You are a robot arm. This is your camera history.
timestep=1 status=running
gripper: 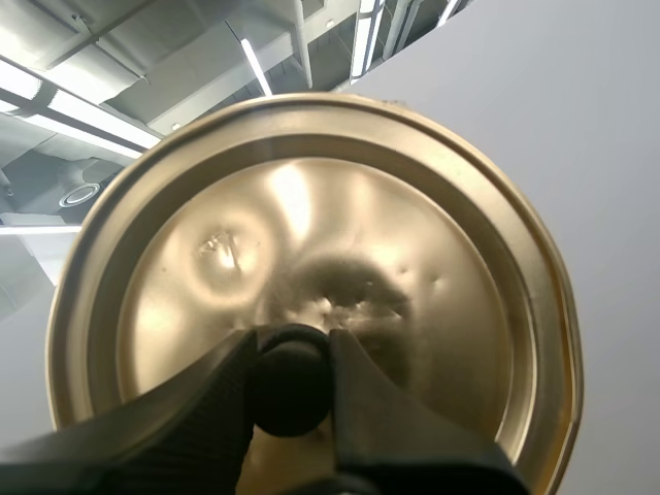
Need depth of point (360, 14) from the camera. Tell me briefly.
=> 2.796 m.
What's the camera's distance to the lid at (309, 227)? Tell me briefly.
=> 0.141 m from the camera.
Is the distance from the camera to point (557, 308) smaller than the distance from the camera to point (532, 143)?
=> Yes.
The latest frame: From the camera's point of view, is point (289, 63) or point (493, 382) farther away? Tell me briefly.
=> Point (289, 63) is more distant.
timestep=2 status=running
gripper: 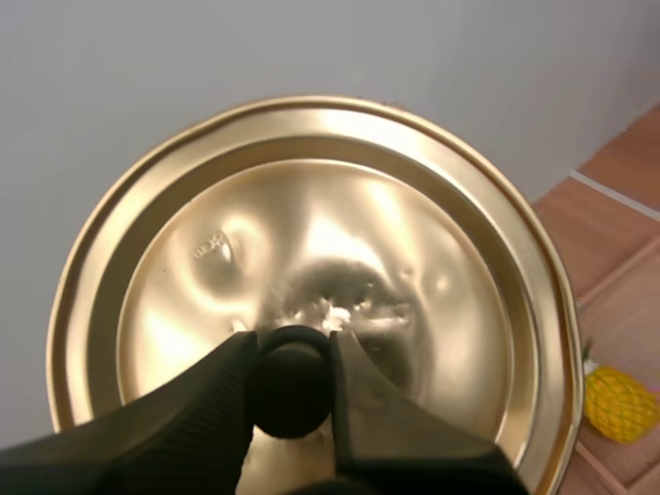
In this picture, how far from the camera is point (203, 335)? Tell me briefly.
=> Maybe 0.140 m.
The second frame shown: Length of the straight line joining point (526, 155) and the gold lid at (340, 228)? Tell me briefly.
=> Around 0.457 m.
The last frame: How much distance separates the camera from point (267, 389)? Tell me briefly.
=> Roughly 0.110 m.
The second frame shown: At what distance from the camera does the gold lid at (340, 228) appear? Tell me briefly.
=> The camera is 0.141 m from the gold lid at (340, 228).
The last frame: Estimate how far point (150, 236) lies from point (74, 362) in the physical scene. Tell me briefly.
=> I get 0.049 m.
